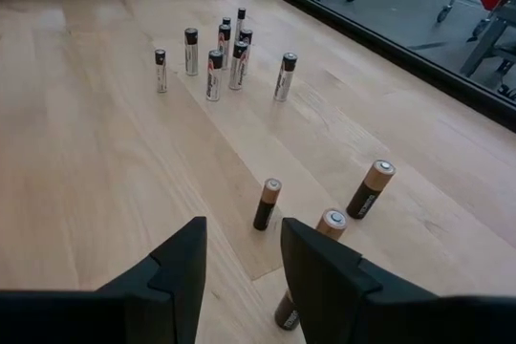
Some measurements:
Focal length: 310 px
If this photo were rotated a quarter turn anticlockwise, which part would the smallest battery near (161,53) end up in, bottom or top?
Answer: bottom
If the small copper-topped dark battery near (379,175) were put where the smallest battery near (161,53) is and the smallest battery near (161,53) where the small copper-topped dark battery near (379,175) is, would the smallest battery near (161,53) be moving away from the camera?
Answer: no
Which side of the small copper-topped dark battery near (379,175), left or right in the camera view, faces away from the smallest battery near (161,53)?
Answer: right
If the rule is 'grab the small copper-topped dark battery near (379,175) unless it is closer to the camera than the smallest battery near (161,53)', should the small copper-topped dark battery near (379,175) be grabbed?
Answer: no
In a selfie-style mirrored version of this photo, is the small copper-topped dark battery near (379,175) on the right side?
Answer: no
